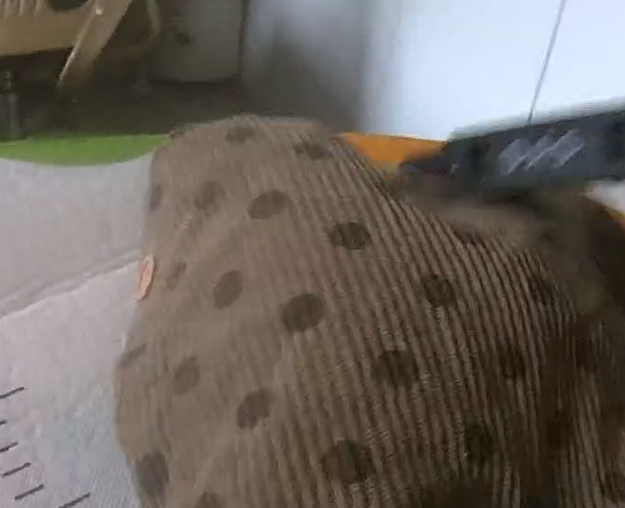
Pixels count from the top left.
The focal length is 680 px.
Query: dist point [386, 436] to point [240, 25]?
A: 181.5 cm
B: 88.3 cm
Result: A
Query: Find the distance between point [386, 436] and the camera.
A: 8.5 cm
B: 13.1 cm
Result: B
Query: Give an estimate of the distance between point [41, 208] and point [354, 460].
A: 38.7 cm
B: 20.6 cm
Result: B
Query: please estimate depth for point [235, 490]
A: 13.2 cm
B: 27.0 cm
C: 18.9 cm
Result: A
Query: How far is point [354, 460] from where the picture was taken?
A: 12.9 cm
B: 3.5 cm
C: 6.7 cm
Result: A
